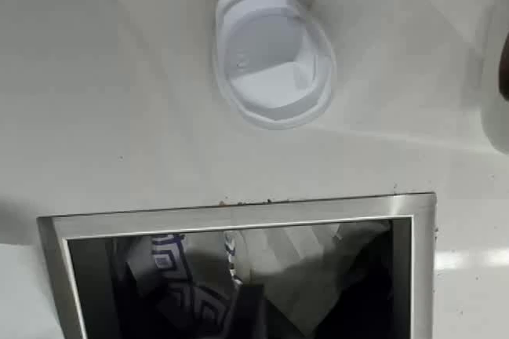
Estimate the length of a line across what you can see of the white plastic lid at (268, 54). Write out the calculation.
Physical size ≈ 7.6 cm
Endpoints: (214, 54), (333, 54)
Apparent size = 333 − 214 = 119 px
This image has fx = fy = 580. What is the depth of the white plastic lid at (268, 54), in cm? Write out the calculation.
Distance = focal length × physical size / apparent size = 580 × 7.6 / 119 = 37.0 cm
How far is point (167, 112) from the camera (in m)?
0.391
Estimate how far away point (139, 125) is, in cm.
39.4
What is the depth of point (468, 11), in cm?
37.4
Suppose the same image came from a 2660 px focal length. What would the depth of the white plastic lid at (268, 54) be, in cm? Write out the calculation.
Distance = focal length × physical size / apparent size = 2660 × 7.6 / 119 = 169.9 cm
